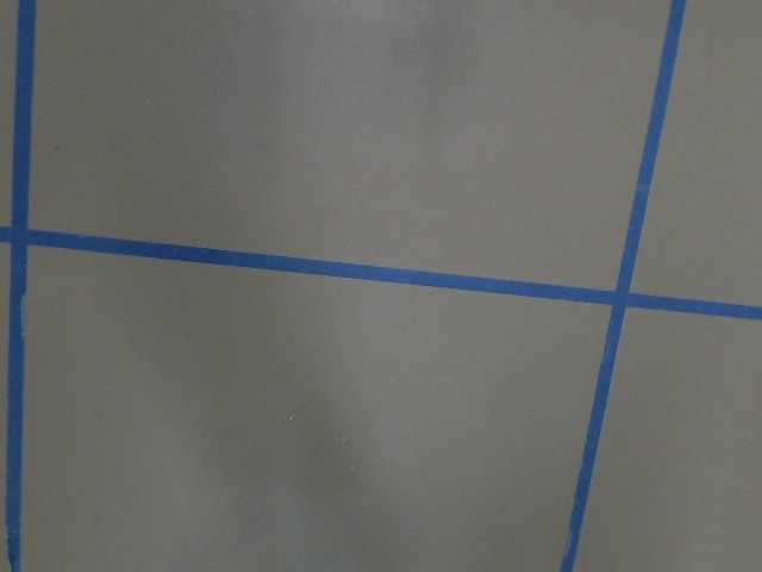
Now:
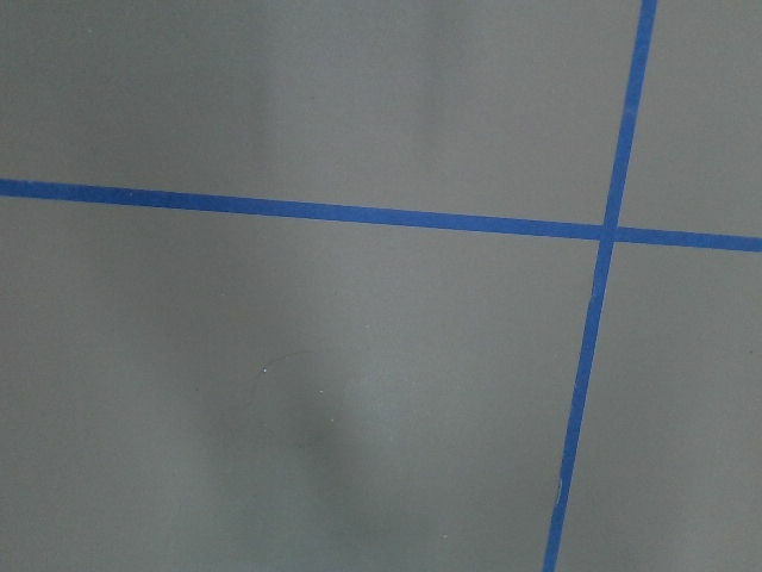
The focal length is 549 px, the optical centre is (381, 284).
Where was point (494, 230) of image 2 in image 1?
[513, 293]
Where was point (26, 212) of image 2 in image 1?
[78, 263]
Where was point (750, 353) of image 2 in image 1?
[754, 416]
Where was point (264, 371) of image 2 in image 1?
[290, 418]
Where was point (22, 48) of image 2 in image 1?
[85, 115]
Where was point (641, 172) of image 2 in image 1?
[652, 242]
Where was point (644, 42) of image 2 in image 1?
[657, 124]
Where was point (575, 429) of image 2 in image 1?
[585, 484]
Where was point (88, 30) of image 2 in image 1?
[147, 101]
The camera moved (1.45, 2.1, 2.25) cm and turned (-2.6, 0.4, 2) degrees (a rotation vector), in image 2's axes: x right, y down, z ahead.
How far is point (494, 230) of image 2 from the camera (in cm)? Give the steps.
Match in image 1: (513, 293)
Lens distortion: small
With the camera's turn undone = (513, 293) rotated by (2.6, -0.4, -2) degrees = (509, 264)
Parallax in y = 264 - 230 = 34 px
Pixels from centre = 264 - 284 = -20 px
Depth = (focal length * move down - pixels from centre * move ahead) / parallax = (549 * 2.1 - (-20) * 2.25) / 34 = (1152.9 - (-45)) / 34 = 1197.9 / 34 = 35.2 cm
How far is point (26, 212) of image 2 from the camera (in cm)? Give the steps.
Match in image 1: (78, 263)
Lens distortion: small
With the camera's turn undone = (78, 263) rotated by (2.6, -0.4, -2) degrees = (71, 249)
Parallax in x = 71 - 26 = 45 px
Pixels from centre = 71 - 381 = -310 px
Depth = (focal length * move right - pixels from centre * move ahead) / parallax = (549 * 1.45 - (-310) * 2.25) / 45 = (796.05 - (-697.5)) / 45 = 1493.55 / 45 = 33.2 cm
